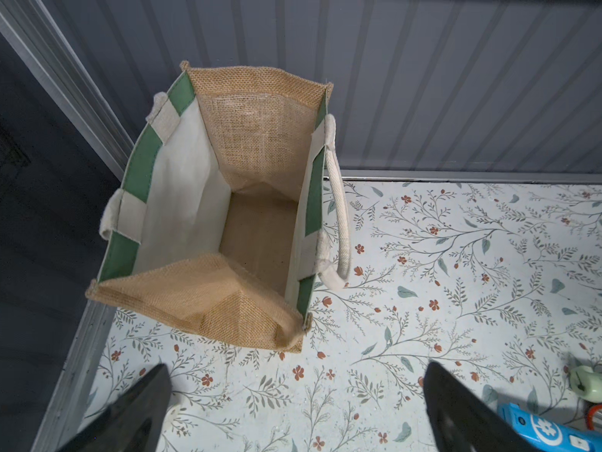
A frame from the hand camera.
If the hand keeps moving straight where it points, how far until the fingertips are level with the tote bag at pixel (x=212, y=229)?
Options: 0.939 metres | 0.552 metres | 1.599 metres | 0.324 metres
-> 0.324 metres
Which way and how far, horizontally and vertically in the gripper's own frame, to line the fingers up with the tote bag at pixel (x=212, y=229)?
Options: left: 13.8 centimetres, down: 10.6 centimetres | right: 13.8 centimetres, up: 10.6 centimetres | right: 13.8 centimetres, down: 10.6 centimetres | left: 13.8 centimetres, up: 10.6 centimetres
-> left: 13.8 centimetres, down: 10.6 centimetres
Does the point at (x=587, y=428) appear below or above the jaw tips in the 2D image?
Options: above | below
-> below
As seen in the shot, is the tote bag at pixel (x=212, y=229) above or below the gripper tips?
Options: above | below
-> above
